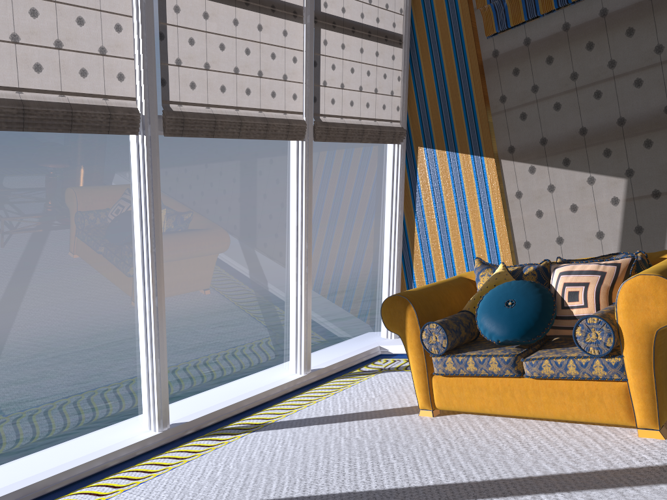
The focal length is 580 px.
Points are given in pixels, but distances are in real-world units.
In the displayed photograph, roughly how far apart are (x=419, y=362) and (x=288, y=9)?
2.98 metres

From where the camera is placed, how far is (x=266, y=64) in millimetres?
4558

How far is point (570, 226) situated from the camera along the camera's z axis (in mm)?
5116

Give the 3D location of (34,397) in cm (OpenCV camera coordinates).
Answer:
(-1225, 556, 2271)

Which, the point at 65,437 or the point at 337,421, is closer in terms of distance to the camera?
the point at 337,421

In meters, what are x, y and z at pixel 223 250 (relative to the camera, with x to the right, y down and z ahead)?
(-5.85, -0.25, 27.65)

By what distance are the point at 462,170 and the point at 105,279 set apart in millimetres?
22038

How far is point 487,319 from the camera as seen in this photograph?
3.44 meters

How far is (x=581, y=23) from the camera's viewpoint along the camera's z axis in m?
4.85

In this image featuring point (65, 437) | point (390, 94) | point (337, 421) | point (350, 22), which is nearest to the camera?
point (337, 421)

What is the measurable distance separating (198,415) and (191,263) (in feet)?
75.7

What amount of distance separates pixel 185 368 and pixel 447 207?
909 inches

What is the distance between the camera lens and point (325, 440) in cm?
365

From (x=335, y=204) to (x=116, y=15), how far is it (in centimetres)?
2701

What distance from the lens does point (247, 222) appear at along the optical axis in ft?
92.7

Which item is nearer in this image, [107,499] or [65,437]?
[107,499]

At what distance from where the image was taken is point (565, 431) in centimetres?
312

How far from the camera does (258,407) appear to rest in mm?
4823

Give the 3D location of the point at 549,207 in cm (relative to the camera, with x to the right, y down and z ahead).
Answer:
(184, -44, 522)

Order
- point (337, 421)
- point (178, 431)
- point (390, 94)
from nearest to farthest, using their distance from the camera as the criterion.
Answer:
1. point (337, 421)
2. point (178, 431)
3. point (390, 94)

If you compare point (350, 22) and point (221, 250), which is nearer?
point (350, 22)

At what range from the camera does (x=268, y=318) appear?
94.4ft

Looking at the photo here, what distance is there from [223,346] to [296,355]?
23230 millimetres
